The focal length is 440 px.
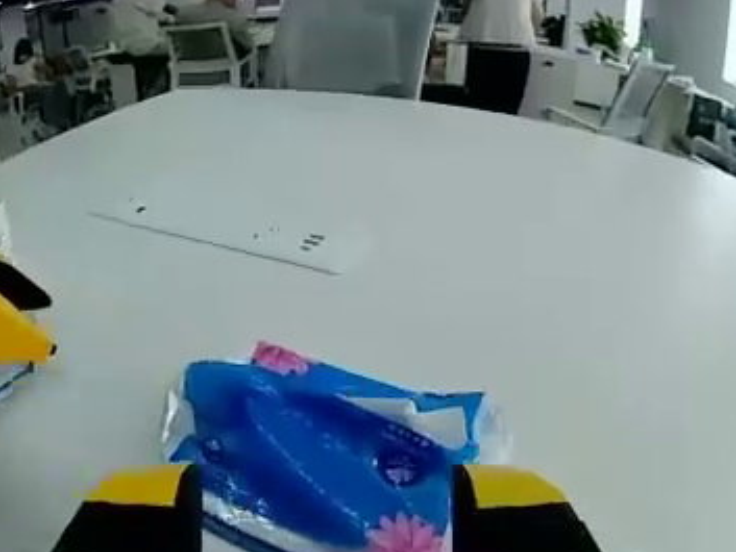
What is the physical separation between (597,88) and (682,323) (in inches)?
119.92

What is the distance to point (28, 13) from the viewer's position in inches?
138.90

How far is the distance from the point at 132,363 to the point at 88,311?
7.6 centimetres

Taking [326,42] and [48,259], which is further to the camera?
[326,42]

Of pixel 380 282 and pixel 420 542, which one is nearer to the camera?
pixel 420 542

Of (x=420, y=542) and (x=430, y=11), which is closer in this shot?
(x=420, y=542)

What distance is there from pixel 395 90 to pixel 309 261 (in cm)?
69.6

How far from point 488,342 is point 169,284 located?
238mm

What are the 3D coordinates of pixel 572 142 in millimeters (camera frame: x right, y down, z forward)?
(369, -234, 705)

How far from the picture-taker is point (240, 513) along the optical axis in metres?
0.16

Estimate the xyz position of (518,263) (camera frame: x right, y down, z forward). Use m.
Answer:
(0.128, -0.010, 0.363)

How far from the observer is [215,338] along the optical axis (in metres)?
0.27

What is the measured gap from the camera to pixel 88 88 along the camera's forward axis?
360.0cm

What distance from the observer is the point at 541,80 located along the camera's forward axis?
95.50 inches

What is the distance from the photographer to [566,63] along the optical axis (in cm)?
236.9

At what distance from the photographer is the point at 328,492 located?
15.9 centimetres

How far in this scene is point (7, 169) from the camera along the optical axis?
0.57 m

